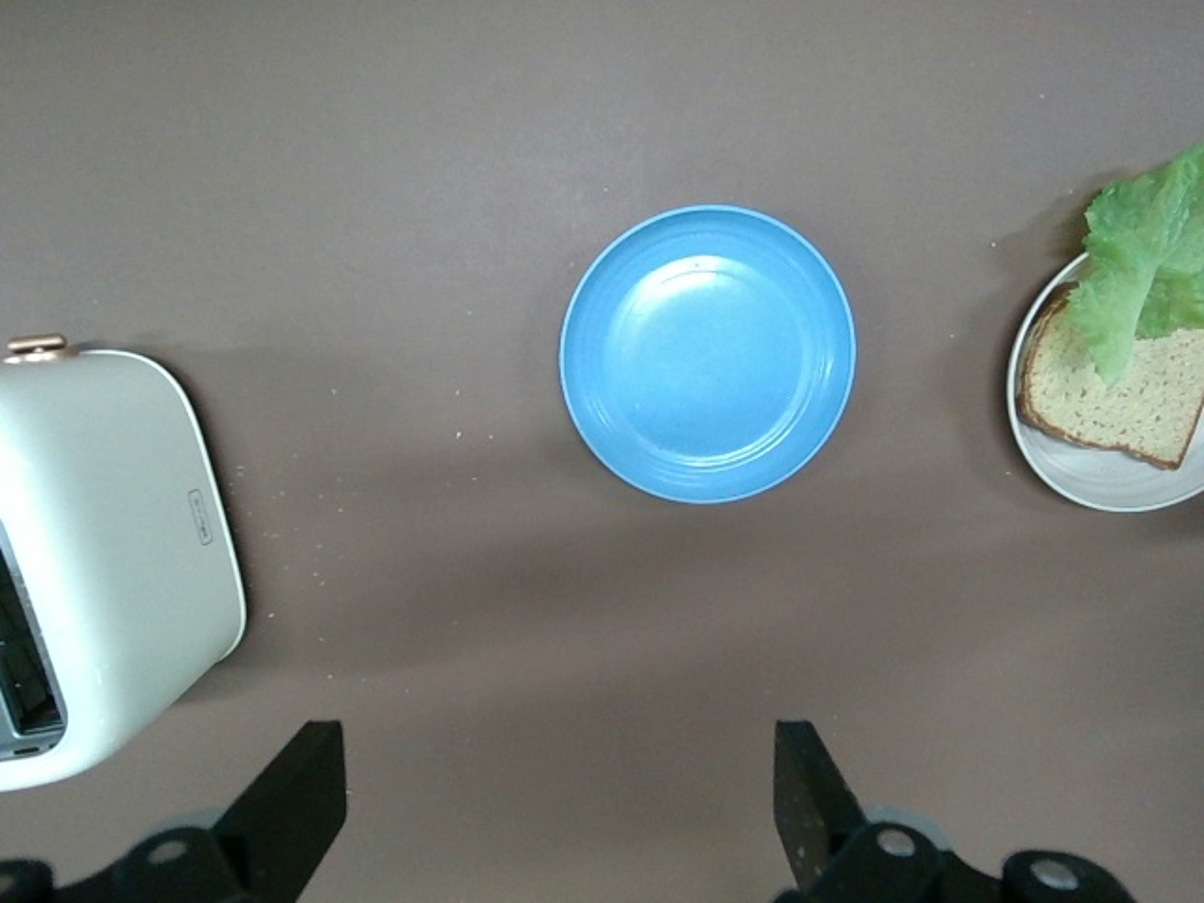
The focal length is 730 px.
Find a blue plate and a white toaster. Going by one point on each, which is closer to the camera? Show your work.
Blue plate: at (708, 343), depth ≈ 50.1 cm
White toaster: at (123, 602), depth ≈ 39.5 cm
Depths: 39.5 < 50.1
Closer: white toaster
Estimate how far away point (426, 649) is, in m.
0.55
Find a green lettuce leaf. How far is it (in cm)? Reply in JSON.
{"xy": [1139, 290], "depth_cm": 47.0}
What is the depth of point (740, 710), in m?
0.57
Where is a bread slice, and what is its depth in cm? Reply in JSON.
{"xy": [1148, 414], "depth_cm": 50.7}
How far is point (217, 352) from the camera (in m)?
0.50
